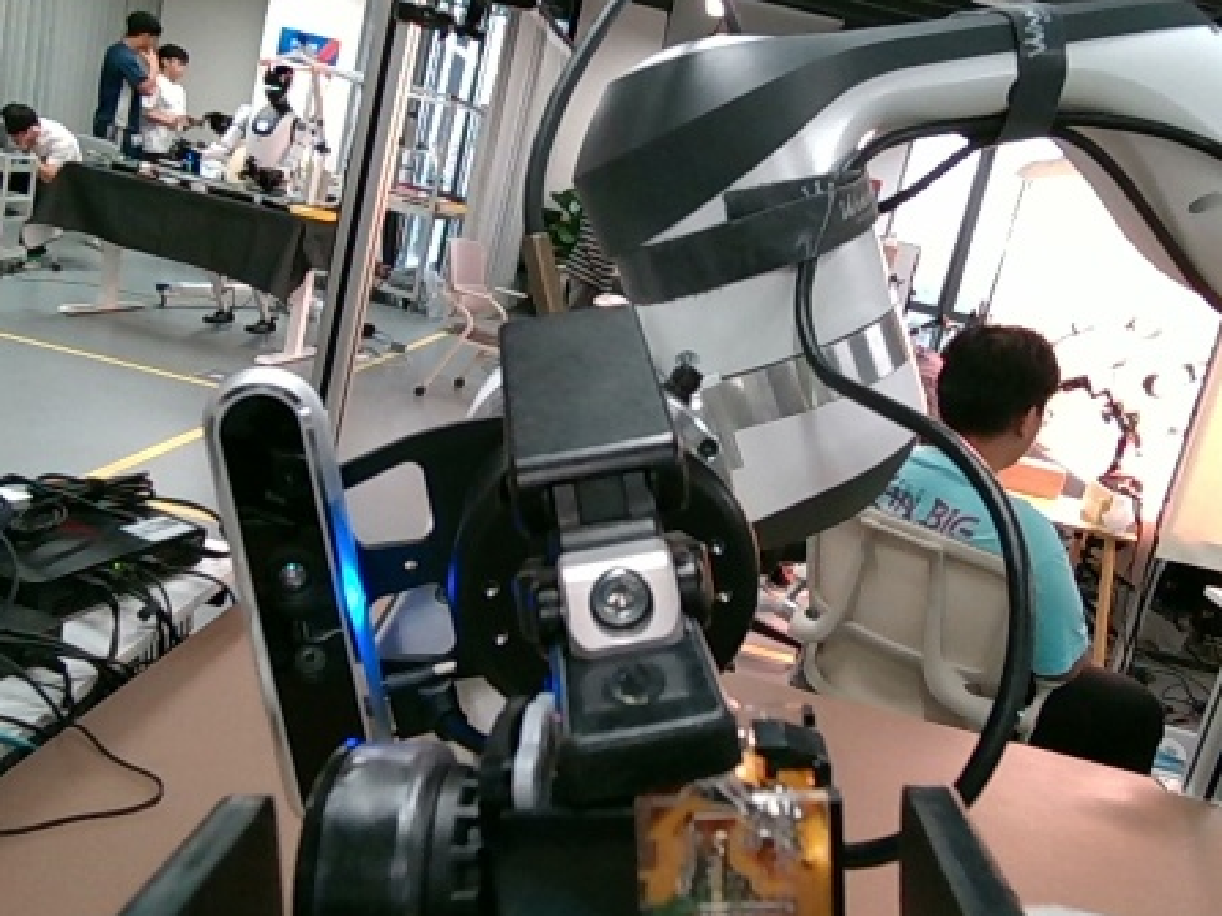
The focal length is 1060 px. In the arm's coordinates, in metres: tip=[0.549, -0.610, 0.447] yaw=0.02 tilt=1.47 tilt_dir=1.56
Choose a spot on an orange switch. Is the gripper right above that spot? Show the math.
Orange switch: pixel (734, 906)
Going straight down, the gripper lands at: (595, 811)
Offset right in the picture ≈ 0.023 m
Offset up in the picture ≈ -0.009 m
Picture right, in the arm's axes = (cos(yaw), sin(yaw)) = (cos(0.02), sin(0.02)) = (1.000, 0.020)
Picture up, in the arm's axes = (-sin(yaw), cos(yaw)) = (-0.020, 1.000)
Move = offset right × picture right + offset up × picture up = 0.023 × (1.000, 0.020) + (-0.009) × (-0.020, 1.000) = (0.023, -0.009) m
Goal = tip + move = (0.549, -0.610) + (0.023, -0.009) = (0.572, -0.619) m
Distance to move = √(0.023² + (-0.009)²) = 0.025 m
Lined up (within 0.02 m)? 0.025 ≥ 0.02, so no
